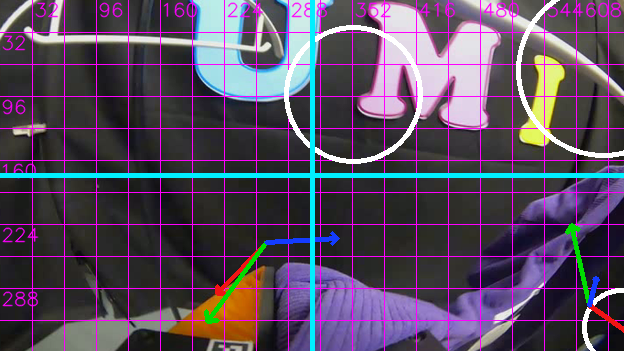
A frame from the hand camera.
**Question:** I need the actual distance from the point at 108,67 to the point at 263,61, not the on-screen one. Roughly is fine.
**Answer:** 17 in

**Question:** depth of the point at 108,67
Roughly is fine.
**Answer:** 21 in

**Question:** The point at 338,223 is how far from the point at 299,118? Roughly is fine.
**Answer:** 13 in

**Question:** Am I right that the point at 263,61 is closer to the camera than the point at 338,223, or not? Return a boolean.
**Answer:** true

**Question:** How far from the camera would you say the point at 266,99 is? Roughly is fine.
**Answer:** 23 in

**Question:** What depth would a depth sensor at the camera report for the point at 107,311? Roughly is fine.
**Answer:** 32 in

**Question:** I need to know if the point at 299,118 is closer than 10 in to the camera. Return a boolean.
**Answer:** false

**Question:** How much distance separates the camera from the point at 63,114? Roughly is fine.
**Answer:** 23 in

